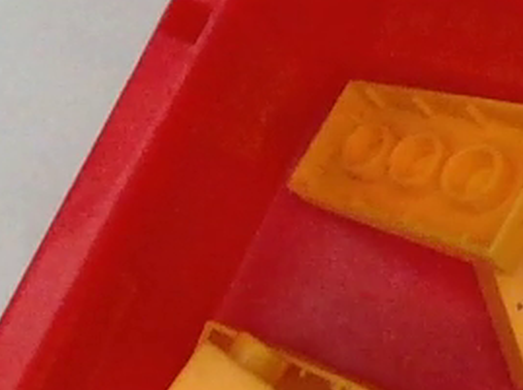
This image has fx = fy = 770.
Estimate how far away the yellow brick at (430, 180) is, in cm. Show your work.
Real span ≈ 3.1 cm
Edge pixels: (410, 237), (460, 96)
Span in pixels = √((460 − 410)² + (237 − 96)²) = 150 px
Distance = focal length × real span ÷ span in pixels = 770 × 3.1 ÷ 150 = 15.9 cm
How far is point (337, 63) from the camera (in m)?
0.171
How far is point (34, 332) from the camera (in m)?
0.118
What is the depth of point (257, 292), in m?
0.189
